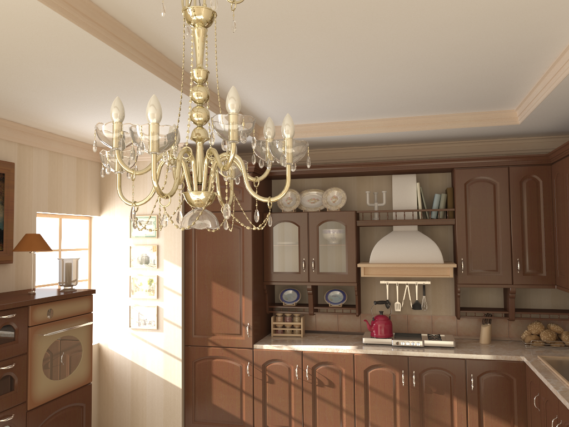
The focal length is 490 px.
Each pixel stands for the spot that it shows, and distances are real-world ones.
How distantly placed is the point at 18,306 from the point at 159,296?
1.48 m

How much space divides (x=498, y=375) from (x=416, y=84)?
2142mm

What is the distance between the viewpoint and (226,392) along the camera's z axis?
4019 mm

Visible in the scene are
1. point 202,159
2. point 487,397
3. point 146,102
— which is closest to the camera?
point 202,159

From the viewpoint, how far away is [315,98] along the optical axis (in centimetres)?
323

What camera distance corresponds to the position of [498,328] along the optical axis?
4.08m

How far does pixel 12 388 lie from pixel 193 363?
1576mm

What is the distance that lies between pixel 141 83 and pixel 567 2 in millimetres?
1966

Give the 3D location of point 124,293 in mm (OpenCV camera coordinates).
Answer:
(-1377, 692, 4249)

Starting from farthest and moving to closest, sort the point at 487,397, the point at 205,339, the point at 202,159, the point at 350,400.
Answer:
the point at 205,339, the point at 350,400, the point at 487,397, the point at 202,159

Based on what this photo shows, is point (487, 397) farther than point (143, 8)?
Yes

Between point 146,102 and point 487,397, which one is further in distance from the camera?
point 487,397

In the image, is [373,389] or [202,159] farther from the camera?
[373,389]

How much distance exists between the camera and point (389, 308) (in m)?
4.31

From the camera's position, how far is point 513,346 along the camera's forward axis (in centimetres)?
383

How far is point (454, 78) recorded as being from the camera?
2.84 meters

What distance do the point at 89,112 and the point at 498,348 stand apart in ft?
11.1

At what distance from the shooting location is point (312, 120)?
12.5 ft

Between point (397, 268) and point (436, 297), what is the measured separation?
1.90 ft

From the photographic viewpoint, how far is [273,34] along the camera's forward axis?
7.27 ft

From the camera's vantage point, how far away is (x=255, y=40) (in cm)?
227

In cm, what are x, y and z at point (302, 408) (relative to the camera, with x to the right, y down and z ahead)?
(14, 153, 386)

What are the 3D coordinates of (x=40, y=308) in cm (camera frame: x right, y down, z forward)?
(-146, 57, 295)
